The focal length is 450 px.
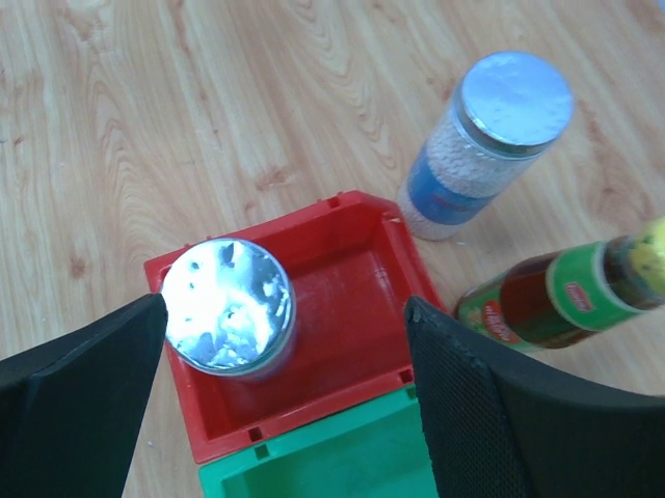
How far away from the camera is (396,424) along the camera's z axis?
319 millimetres

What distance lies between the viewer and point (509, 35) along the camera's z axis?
0.435m

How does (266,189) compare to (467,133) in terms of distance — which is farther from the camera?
(266,189)

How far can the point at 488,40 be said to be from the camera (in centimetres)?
43.2

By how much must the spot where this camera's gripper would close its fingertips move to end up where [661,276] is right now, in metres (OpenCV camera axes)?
(0.135, -0.009, 0.021)

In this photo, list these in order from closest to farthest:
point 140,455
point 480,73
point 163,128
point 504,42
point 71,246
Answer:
1. point 480,73
2. point 140,455
3. point 71,246
4. point 163,128
5. point 504,42

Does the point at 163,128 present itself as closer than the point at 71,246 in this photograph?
No

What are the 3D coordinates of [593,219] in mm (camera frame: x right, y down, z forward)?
(215, -24, 384)

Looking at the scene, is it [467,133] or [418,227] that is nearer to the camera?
[467,133]

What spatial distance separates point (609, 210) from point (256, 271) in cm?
33.2

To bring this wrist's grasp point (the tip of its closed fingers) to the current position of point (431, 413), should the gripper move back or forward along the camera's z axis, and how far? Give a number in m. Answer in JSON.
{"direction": "back", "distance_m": 0.029}

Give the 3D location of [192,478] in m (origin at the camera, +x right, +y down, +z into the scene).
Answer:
(-0.096, 0.157, 0.298)

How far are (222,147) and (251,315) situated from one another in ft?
0.755

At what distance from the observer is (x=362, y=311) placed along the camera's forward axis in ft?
1.122

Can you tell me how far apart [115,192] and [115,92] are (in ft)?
0.321

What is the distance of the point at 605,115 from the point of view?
1.366 feet

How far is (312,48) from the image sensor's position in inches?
16.25

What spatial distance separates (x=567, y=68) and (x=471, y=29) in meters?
0.096

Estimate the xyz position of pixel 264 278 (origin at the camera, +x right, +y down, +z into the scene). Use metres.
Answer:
(-0.029, 0.013, 0.188)

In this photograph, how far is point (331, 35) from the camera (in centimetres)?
41.9

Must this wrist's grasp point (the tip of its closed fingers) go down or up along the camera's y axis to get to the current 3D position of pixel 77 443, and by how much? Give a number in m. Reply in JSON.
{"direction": "down", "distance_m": 0.022}

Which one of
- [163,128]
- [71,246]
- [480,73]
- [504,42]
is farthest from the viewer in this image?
[504,42]

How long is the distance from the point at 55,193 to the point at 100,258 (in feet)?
0.233

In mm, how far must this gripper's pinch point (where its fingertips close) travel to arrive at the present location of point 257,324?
39

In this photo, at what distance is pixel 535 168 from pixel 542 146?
0.178 metres

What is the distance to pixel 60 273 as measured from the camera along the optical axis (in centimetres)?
33.0

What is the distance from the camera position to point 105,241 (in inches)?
13.41
